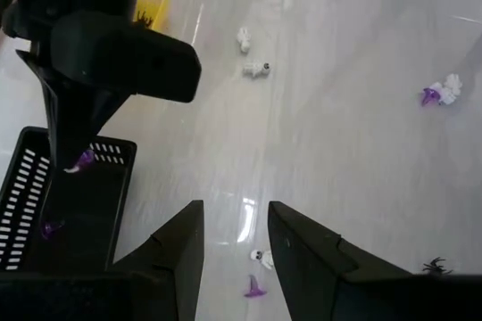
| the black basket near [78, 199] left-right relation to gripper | left |
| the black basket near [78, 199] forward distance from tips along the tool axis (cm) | 18 |
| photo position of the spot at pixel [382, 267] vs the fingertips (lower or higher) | lower |
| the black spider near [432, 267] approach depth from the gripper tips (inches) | 7 |
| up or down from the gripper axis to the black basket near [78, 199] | down |
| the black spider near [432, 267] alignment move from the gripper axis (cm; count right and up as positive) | 24, -17 |
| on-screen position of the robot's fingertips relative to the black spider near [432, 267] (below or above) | above |
